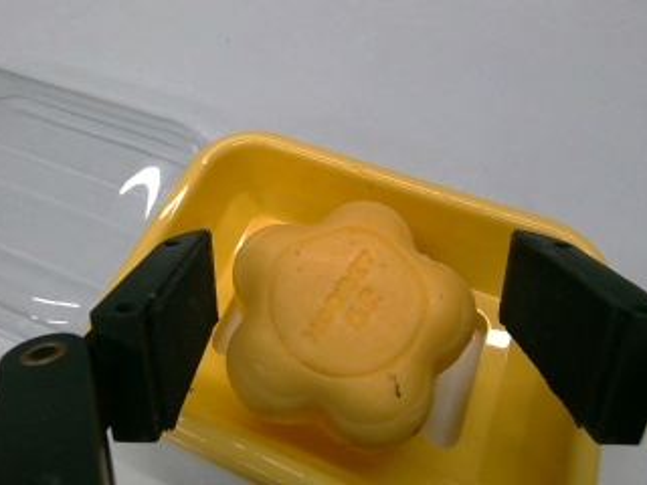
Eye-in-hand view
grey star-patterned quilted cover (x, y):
Grey star-patterned quilted cover not visible.
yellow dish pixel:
(419,203)
